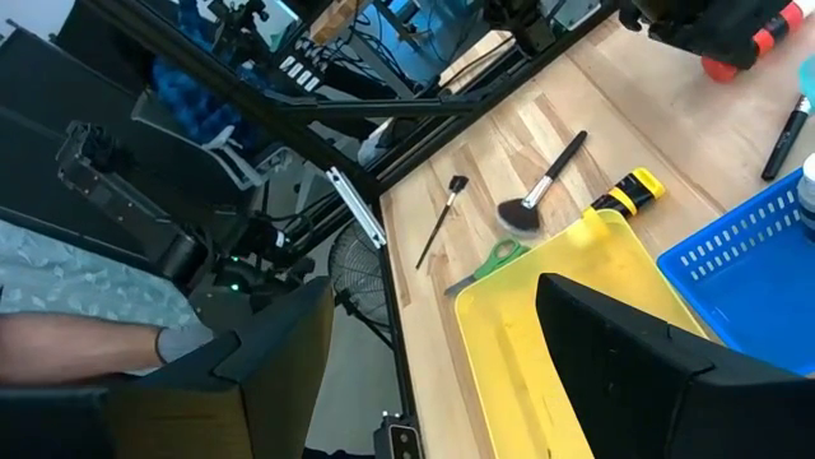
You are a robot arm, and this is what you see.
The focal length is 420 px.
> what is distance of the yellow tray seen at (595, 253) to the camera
approx. 41.6 cm
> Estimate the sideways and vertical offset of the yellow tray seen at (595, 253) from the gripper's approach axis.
right: 18.1 cm; down: 11.4 cm
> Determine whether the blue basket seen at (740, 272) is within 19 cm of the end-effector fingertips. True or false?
false
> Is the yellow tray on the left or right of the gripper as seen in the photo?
right
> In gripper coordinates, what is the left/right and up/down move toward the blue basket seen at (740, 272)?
right: 26.8 cm; down: 9.8 cm
